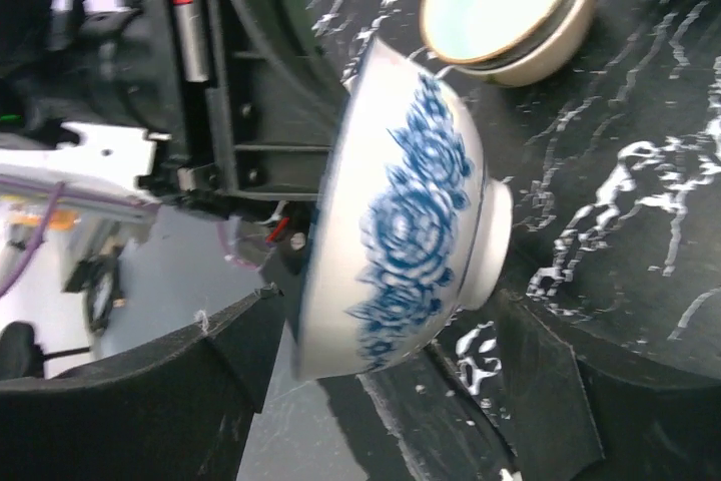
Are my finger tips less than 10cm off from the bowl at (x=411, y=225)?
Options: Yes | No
Yes
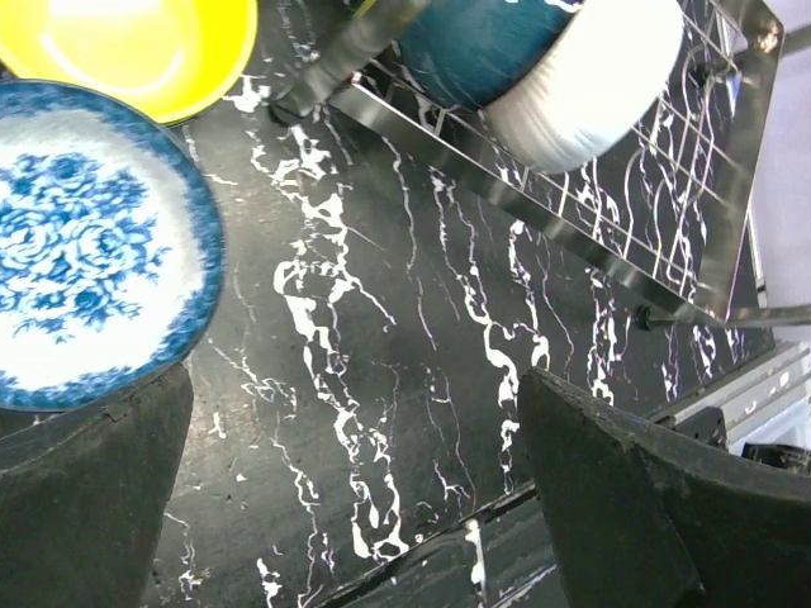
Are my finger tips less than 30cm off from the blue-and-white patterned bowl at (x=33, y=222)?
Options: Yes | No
Yes
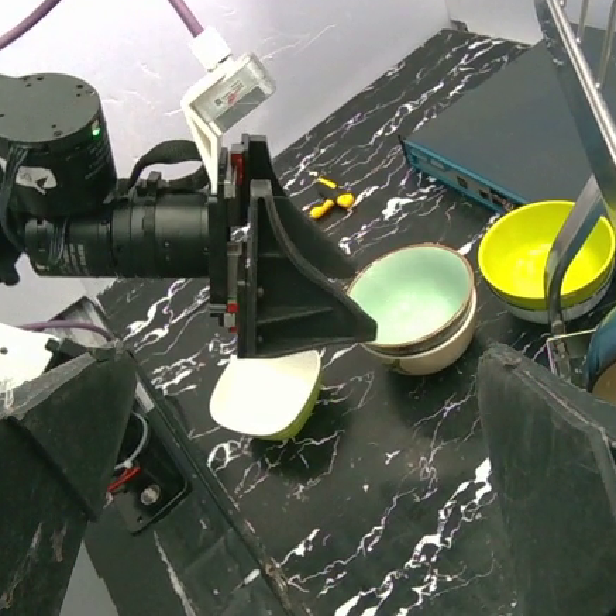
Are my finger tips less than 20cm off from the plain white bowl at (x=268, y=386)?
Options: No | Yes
No
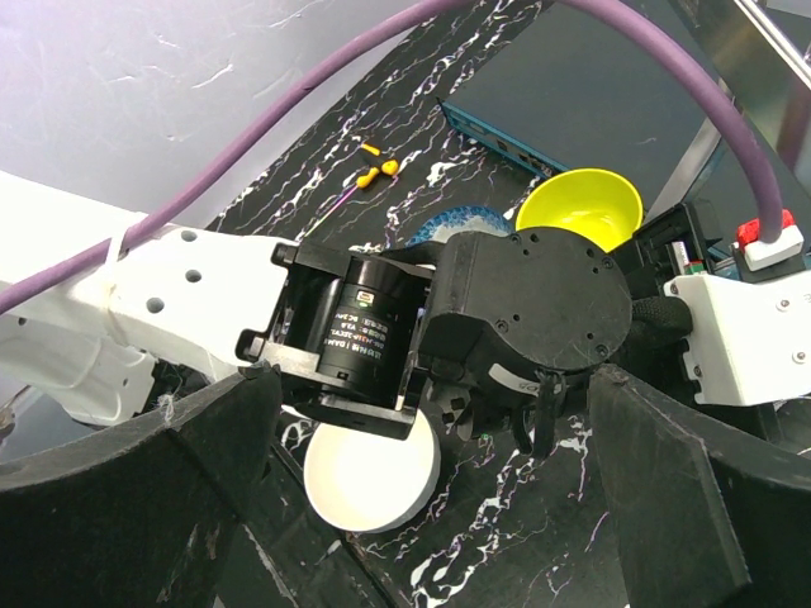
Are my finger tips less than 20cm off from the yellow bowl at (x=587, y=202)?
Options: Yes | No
No
